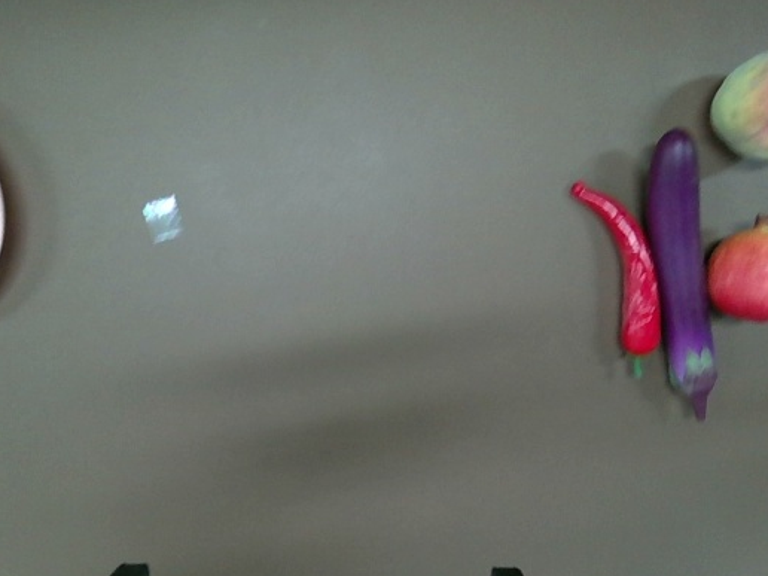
Would the eggplant sit on the right once the photo is rotated through 180 degrees?
No.

Is the claim 'the eggplant is not on the right side of the photo' correct?
No.

